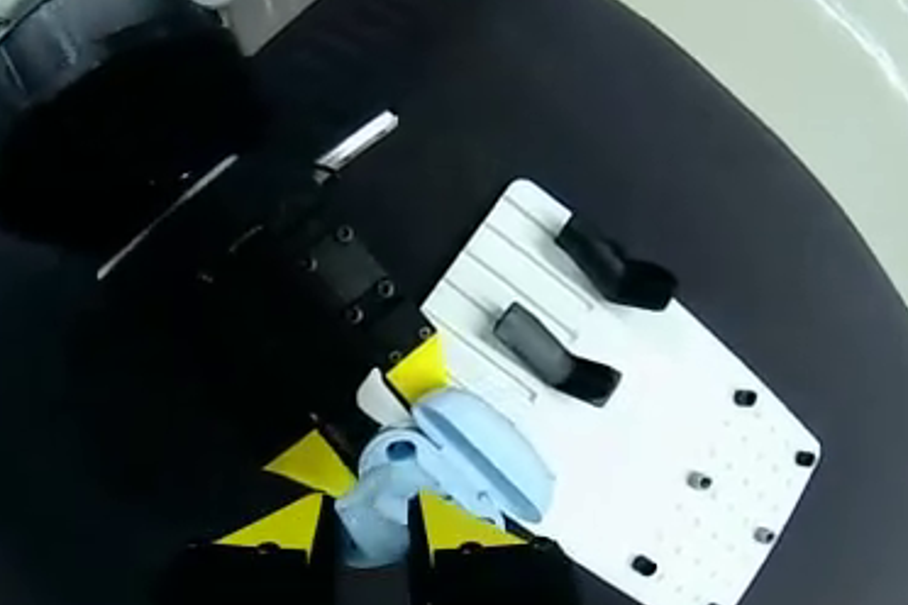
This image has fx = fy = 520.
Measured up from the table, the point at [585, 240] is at 3 cm.
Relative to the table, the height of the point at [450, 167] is 0 cm.
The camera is 27 cm above the table.
